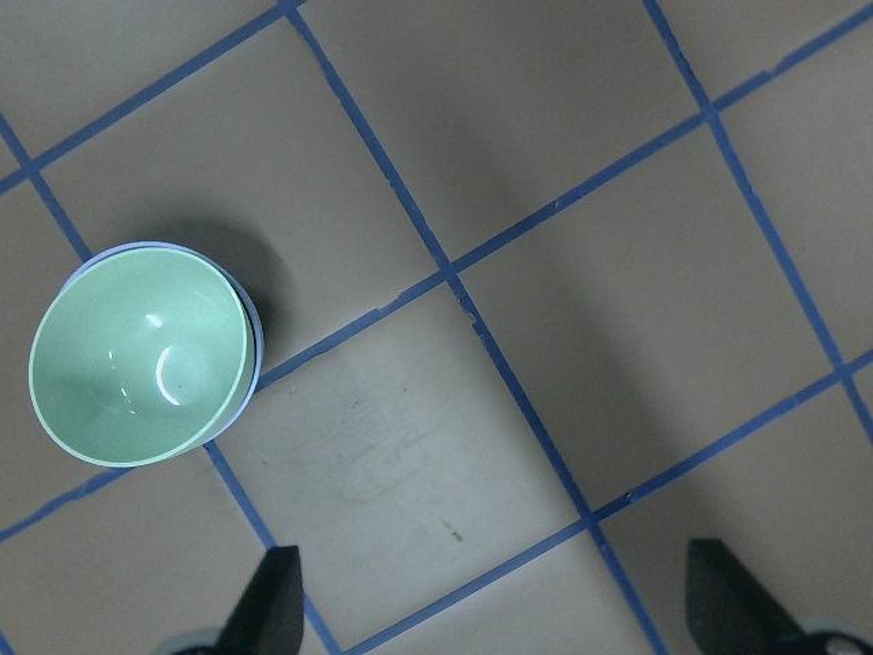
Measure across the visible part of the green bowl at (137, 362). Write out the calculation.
Real span ≈ 14.2 cm
Edges: (54, 300), (234, 420)
Span in pixels = √((234 − 54)² + (420 − 300)²) = 216 px
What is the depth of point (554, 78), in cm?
48.1
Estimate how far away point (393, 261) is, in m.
0.50
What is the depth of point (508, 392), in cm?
51.3
